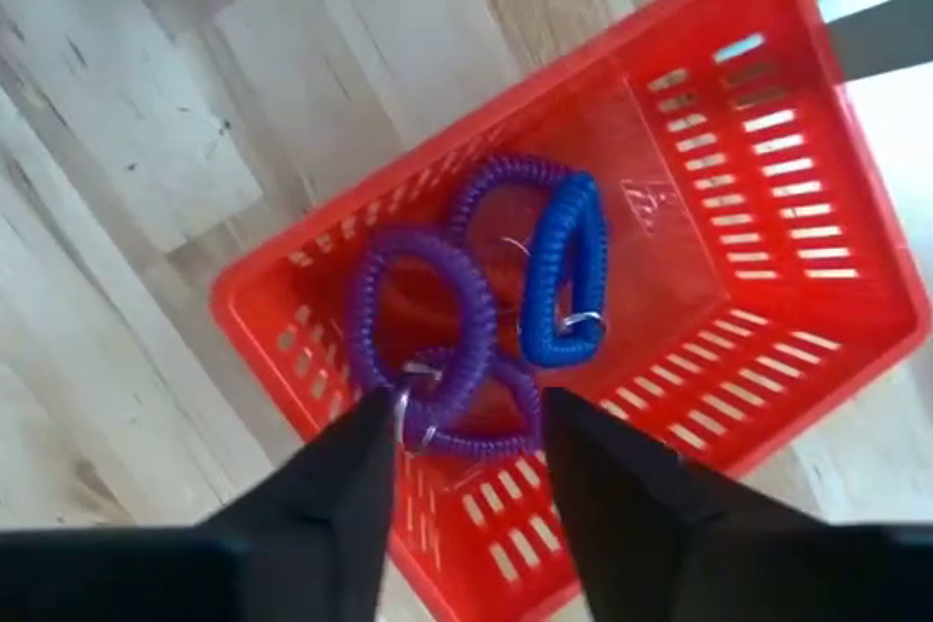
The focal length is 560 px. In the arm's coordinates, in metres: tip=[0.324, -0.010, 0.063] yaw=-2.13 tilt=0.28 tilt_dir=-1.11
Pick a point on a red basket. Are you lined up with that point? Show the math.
Red basket: pixel (793, 260)
Where the gripper would land: (431, 347)
Offset right in the picture ≈ 0.111 m
Offset up in the picture ≈ 0.027 m
Picture right, in the arm's axes = (cos(yaw), sin(yaw)) = (cos(-2.13), sin(-2.13)) = (-0.531, -0.848)
Picture up, in the arm's axes = (-sin(yaw), cos(yaw)) = (0.848, -0.531)
Move = offset right × picture right + offset up × picture up = 0.111 × (-0.531, -0.848) + 0.027 × (0.848, -0.531) = (-0.036, -0.108) m
New position = tip + move = (0.324, -0.010) + (-0.036, -0.108) = (0.288, -0.118) m
Length of the move = √((-0.036)² + (-0.108)²) = 0.114 m
Lined up (within 0.02 m)? 0.114 ≥ 0.02, so no
